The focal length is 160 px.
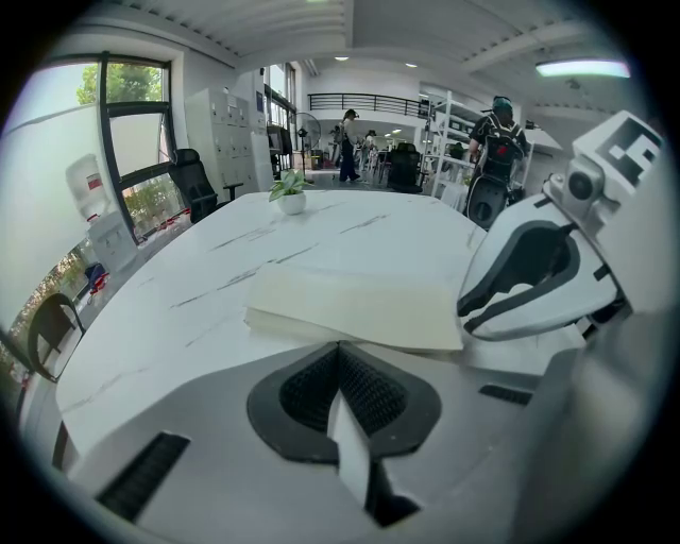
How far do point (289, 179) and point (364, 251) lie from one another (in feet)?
0.700

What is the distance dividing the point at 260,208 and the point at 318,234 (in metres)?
0.224

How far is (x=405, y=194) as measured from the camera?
0.498 m

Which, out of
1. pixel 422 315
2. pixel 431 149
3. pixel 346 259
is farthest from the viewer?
pixel 431 149

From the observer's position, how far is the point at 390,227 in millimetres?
282

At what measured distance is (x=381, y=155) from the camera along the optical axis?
10.196ft

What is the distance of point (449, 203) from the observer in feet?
5.595

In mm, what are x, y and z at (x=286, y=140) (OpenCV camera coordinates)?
(-1349, -3329, 3476)

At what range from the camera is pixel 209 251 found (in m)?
0.220

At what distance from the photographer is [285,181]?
289mm

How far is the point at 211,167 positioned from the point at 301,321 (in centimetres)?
234.9

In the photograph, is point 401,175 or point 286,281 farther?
point 401,175

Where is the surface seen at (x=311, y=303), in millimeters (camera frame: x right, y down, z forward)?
(-21, 31, 130)

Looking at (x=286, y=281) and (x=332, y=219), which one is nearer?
(x=286, y=281)

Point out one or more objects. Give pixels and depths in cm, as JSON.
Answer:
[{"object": "case", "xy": [356, 307], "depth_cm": 12.8}]

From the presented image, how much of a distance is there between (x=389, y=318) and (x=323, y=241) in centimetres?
15.7

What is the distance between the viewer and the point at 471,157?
177.8 cm

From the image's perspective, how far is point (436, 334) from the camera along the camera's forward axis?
0.345ft
